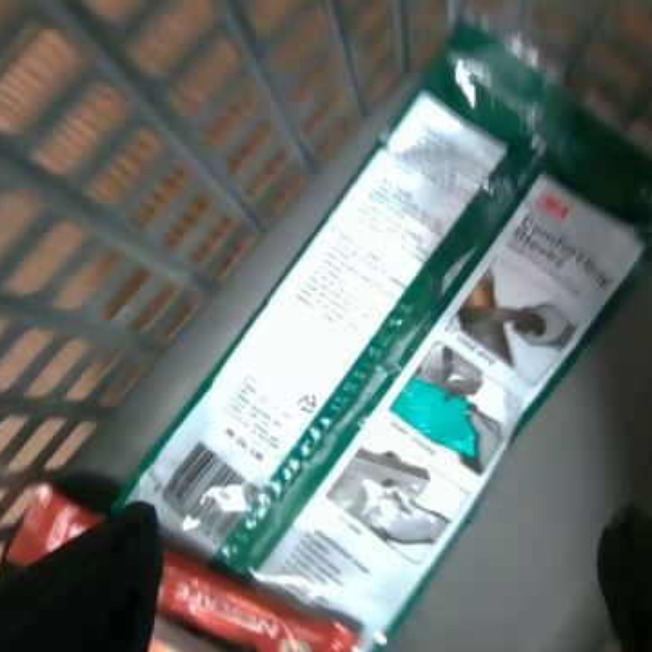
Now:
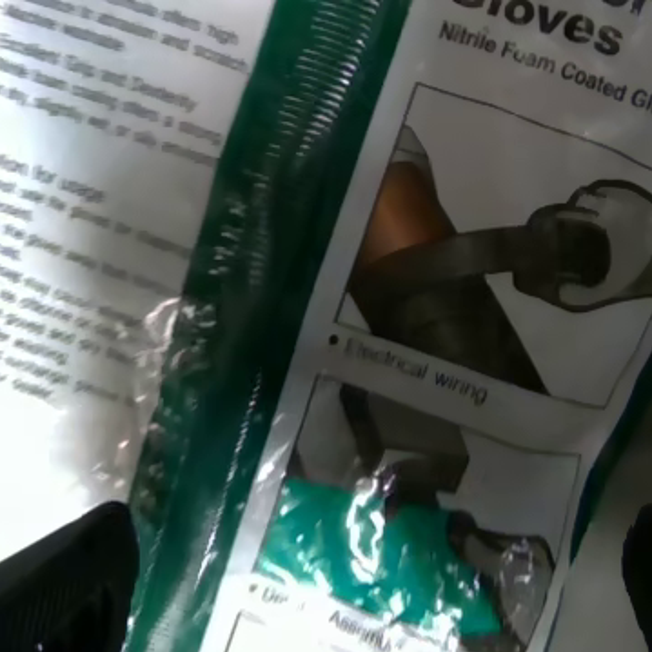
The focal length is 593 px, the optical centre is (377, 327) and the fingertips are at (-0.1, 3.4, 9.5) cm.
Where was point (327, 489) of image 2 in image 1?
[427, 383]
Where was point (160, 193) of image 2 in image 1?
[401, 265]
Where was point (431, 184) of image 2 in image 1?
[493, 288]
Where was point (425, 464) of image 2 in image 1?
[466, 382]
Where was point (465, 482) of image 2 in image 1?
[478, 393]
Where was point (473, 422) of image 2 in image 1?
[487, 371]
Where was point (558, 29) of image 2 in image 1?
[544, 255]
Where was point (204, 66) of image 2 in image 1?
[429, 231]
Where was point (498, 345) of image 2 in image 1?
[502, 347]
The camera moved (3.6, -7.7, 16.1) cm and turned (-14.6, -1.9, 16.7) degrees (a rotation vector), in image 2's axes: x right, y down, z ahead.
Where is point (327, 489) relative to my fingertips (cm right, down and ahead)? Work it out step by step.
Same point in image 1: (427, 383)
Lens distortion: small
Without the rotation = (427, 383) rotated by (14.6, 1.9, -16.7) degrees = (439, 213)
Disparity in y = 213 - 489 = -276 px
Pixels from centre = 213 - 327 = -114 px
Depth = (focal length × move down - pixels from centre × move ahead) / disparity = (593 × (-7.7) - (-114) × 16.1) / (-276) = (-4566.1 - (-1835.4)) / (-276) = -2730.7 / (-276) = 9.9 cm
Right of the camera = (x - centre x) × depth / focal length = (327 - 377) × 9.9 / 593 = -0.8 cm
Down from the camera = (y - centre y) × depth / focal length = (489 - 327) × 9.9 / 593 = 2.7 cm
From the fingertips = (right, down, depth) - fingertips = (-0.8, 2.7, 9.9) - (-0.1, 3.4, 9.5) = (-0.7, -0.7, 0.4) cm
Between the fingers? maybe
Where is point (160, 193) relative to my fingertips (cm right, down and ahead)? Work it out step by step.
Same point in image 1: (401, 265)
Lens distortion: small
Without the rotation = (401, 265) rotated by (14.6, 1.9, -16.7) degrees = (380, 99)
Disparity in x = 380 - 160 = 220 px
Pixels from centre = 380 - 377 = 3 px
Depth = (focal length × move right - pixels from centre × move ahead) / disparity = (593 × 3.6 - 3 × 16.1) / 220 = (2134.8 - 48.3) / 220 = 2086.5 / 220 = 9.5 cm
Right of the camera = (x - centre x) × depth / focal length = (160 - 377) × 9.5 / 593 = -3.5 cm
Down from the camera = (y - centre y) × depth / focal length = (193 - 327) × 9.5 / 593 = -2.1 cm
From the fingertips = (right, down, depth) - fingertips = (-3.5, -2.1, 9.5) - (-0.1, 3.4, 9.5) = (-3.4, -5.5, 0.0) cm
Between the fingers? no
